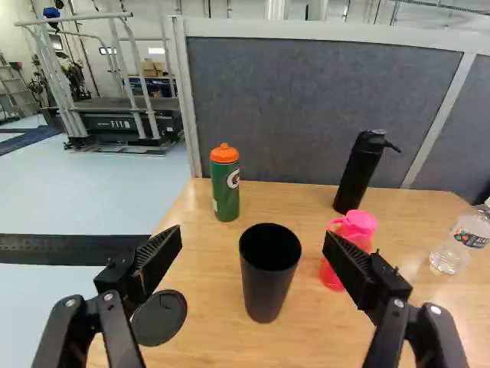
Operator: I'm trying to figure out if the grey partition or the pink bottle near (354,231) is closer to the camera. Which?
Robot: The pink bottle
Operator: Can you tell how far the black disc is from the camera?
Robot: Around 32.2cm
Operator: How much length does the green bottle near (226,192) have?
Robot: Around 22.2cm
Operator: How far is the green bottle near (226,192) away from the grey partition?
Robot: Around 40.0cm
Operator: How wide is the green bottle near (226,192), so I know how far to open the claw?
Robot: Around 7.1cm
